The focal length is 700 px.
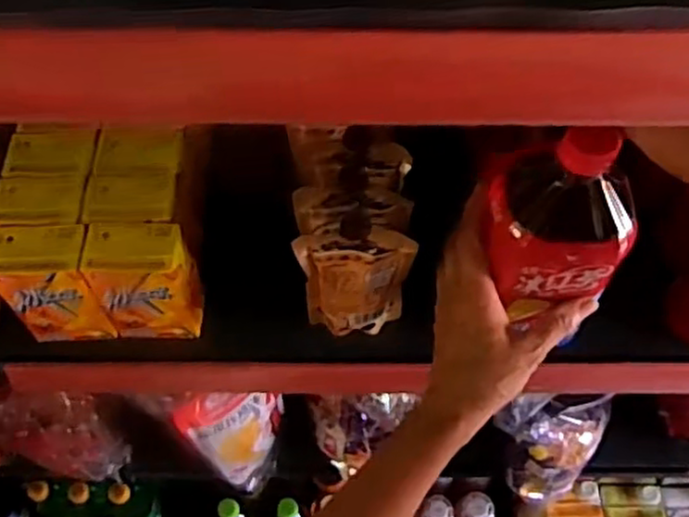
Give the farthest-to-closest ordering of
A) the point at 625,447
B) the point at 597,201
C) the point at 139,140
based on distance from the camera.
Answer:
1. the point at 625,447
2. the point at 139,140
3. the point at 597,201

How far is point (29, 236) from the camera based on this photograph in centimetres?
50.6

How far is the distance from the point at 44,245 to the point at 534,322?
0.350 metres

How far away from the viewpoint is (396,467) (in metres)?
0.458

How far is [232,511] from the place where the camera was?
112.2 cm

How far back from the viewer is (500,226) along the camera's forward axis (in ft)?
1.483

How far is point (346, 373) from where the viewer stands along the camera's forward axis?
34.19 inches

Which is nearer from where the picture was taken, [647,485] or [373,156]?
[373,156]

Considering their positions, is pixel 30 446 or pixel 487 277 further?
pixel 30 446

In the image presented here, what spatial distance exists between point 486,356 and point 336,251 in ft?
0.406

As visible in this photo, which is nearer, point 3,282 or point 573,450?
point 3,282

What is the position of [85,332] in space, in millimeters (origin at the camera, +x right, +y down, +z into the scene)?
(-210, 60, 570)

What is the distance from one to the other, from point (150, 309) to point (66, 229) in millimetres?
85

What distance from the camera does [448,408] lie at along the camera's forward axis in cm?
45.9

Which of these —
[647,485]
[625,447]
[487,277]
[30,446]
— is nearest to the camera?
[487,277]

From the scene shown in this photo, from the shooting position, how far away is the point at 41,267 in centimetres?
49.7

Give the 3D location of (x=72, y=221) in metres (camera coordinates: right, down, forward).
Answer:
(-0.199, -0.027, 0.512)

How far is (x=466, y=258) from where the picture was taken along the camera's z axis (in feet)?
1.575

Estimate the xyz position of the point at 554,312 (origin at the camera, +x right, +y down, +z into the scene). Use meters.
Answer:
(0.144, 0.037, 0.482)

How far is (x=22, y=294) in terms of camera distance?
513mm

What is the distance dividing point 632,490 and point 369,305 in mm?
820

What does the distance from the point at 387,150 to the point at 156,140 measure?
0.182m

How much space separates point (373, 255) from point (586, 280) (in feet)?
0.468
